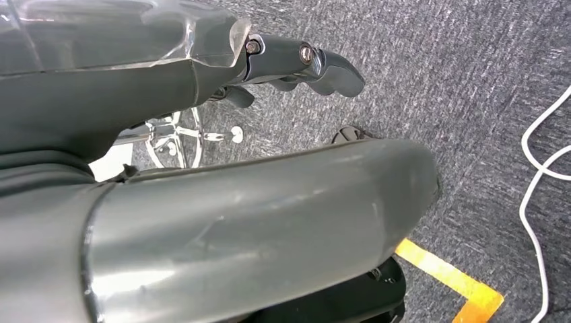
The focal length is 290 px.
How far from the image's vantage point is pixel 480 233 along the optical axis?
504mm

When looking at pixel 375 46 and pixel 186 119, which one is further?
pixel 186 119

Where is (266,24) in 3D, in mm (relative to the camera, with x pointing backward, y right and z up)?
(-667, -43, 320)

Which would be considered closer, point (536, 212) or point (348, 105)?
point (536, 212)

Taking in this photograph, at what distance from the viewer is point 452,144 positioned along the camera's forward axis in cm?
50.3

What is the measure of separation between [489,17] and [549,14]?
2.74 inches

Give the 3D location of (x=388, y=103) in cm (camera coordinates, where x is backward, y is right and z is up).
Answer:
(-55.1, 19.5, 11.3)

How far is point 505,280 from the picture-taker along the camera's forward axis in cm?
49.7

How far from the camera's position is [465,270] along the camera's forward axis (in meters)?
0.53

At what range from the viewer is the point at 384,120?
56.1 cm

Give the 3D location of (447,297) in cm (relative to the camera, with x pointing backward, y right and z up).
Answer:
(-55.6, 31.1, -25.6)

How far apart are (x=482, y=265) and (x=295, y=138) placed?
0.44 meters

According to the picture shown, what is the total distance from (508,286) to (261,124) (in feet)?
1.94

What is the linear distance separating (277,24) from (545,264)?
0.67 meters

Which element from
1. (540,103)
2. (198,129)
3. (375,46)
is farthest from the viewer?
(198,129)

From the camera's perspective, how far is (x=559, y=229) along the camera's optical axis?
0.45 metres

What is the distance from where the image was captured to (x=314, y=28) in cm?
60.5

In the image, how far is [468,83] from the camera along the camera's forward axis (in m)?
0.47

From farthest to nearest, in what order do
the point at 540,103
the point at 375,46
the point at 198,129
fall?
the point at 198,129, the point at 375,46, the point at 540,103

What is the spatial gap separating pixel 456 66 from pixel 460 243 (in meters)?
0.31

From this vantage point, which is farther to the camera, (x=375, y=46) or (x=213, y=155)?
(x=213, y=155)

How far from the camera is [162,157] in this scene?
0.89 meters

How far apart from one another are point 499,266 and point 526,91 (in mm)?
293
